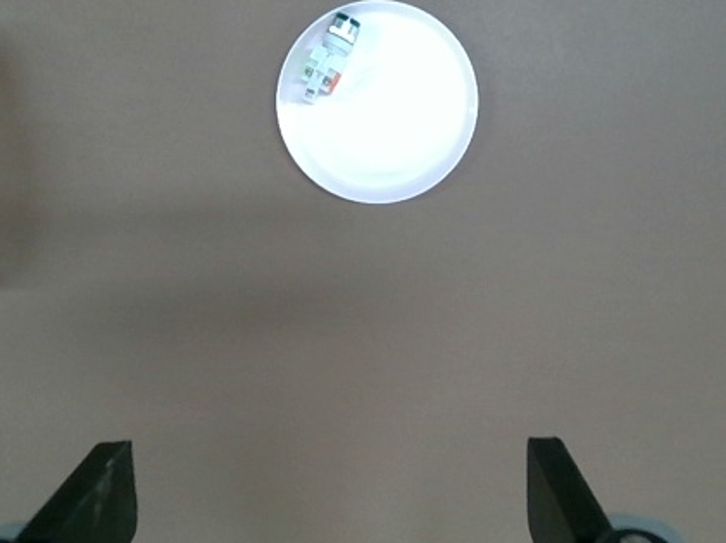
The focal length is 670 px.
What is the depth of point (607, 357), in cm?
66.3
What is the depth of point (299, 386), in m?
0.669
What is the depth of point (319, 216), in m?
0.642
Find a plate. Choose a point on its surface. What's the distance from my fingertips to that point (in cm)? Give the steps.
Where the fingertips would meet: at (330, 452), depth ≈ 16.4 cm
Plate: at (376, 142), depth ≈ 62.5 cm
Ahead = object depth − fingertip depth = 62.5 − 16.4 = 46.1 cm
Right of the fingertips ≈ 1.3 cm
Down from the fingertips ≈ -12.3 cm
Straight-line distance = √(ahead² + right² + down²) = √(46.1² + 1.3² + (-12.3)²) = 47.7 cm
